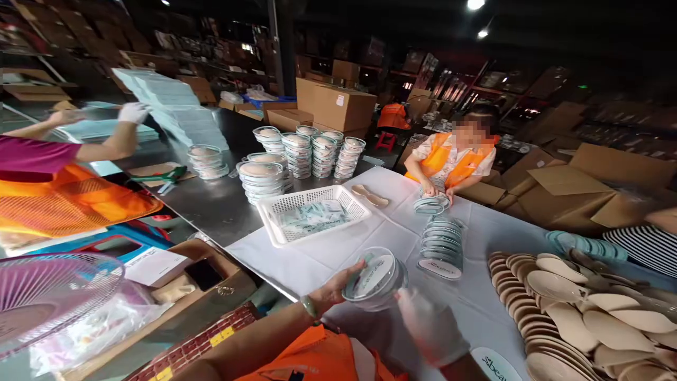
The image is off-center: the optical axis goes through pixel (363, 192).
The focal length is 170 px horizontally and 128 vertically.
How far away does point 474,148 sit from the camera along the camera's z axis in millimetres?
978

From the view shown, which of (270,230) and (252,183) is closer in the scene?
(270,230)

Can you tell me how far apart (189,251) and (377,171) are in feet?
4.088

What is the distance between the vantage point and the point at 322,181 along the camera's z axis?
1.181 metres

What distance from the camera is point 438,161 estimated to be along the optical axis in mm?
1079

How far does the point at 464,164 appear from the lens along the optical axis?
1.043 metres

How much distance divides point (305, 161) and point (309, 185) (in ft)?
0.872

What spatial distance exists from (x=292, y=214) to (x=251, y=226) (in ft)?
0.590

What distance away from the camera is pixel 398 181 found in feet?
4.125

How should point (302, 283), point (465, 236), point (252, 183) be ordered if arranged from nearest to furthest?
point (302, 283) < point (252, 183) < point (465, 236)

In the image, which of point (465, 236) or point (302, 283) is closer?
point (302, 283)

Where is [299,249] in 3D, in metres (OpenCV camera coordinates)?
(-0.245, 0.290, 0.644)

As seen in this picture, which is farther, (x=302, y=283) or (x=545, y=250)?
(x=545, y=250)

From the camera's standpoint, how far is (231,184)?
3.336ft

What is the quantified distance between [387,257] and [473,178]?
96.6 centimetres

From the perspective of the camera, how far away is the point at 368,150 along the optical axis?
4342 millimetres

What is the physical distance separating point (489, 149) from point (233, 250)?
1412mm

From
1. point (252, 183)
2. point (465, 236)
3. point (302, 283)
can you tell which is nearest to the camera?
point (302, 283)

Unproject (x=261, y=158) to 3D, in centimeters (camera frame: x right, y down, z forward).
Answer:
(-49.1, -21.2, 81.0)

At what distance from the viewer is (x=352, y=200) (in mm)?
839

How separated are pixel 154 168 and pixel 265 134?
0.720m

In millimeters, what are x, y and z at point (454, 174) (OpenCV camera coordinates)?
(598, -152, 1110)

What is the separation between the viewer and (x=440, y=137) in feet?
3.298
